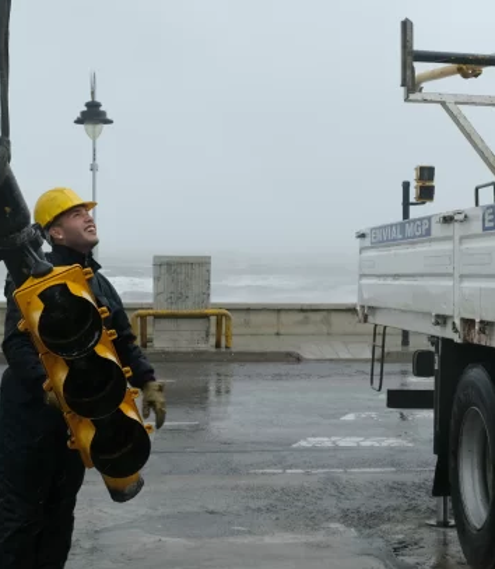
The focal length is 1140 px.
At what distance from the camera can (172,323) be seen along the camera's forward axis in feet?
59.1

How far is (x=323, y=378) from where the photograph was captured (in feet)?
50.1

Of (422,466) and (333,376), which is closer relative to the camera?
(422,466)

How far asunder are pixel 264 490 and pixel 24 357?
398cm

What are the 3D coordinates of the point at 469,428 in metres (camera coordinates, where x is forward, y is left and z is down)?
(6.15, -1.18, 0.77)

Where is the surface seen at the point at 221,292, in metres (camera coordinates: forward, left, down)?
(68.11, 1.55, 0.50)

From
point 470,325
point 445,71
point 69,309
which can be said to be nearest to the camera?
point 69,309

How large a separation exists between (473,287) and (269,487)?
3171 millimetres

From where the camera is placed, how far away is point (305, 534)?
22.8 feet

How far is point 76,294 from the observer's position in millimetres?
4297

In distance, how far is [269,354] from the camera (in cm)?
1717

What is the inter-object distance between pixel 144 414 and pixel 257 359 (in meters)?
12.1

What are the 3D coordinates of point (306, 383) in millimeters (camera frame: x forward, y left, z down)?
(14696, -759, 1268)

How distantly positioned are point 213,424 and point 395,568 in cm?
538

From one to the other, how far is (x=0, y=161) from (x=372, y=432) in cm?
709

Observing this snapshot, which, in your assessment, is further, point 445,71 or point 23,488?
point 445,71

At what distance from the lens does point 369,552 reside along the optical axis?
6.48 metres

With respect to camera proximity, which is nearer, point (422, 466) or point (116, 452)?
point (116, 452)

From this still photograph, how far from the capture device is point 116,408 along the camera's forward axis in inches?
173

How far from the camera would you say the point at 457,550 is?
21.4 ft

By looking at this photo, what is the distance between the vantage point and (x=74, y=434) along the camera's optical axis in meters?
4.47

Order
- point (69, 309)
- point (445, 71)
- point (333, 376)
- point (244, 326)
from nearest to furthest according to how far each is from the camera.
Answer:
point (69, 309) < point (445, 71) < point (333, 376) < point (244, 326)

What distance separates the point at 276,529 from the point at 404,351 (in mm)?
10685
